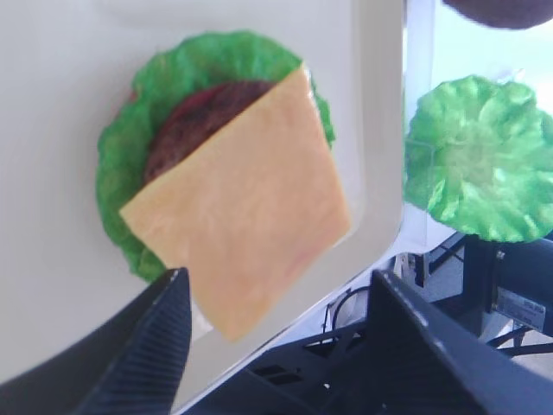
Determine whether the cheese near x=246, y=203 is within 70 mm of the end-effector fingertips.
Yes
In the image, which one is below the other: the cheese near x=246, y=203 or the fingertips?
The fingertips
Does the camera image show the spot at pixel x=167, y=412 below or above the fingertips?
Below
